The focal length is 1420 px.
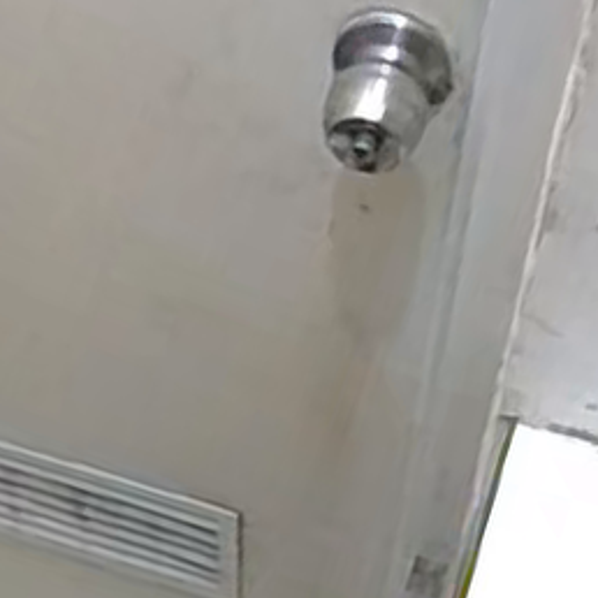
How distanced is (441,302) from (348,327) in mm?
82

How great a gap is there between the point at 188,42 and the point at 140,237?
7.45 inches

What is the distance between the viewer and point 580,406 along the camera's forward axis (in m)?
0.808

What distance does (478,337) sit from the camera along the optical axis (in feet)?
2.972

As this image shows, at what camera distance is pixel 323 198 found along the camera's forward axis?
0.865 metres

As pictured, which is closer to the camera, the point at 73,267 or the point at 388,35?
the point at 388,35

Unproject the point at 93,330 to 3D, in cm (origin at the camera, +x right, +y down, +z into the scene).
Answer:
(-15.2, 2.4, 106.2)

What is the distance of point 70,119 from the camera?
88.7 cm

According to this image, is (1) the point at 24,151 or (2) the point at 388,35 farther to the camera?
(1) the point at 24,151

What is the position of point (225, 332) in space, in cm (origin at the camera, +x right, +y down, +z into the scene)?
(-5.1, 2.4, 100.2)

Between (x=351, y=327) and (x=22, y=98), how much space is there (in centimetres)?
25.6

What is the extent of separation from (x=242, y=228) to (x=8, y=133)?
6.23 inches

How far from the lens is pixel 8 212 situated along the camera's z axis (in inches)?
38.65

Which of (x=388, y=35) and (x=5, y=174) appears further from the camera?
(x=5, y=174)

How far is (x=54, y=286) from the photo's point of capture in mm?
1031

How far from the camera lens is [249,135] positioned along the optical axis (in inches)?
33.16

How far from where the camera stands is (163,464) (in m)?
1.178

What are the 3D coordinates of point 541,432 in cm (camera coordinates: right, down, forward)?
(14.3, 7.9, 83.2)

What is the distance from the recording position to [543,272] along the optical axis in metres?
0.733

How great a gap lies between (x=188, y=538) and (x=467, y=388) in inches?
16.21

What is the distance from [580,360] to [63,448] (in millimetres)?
561
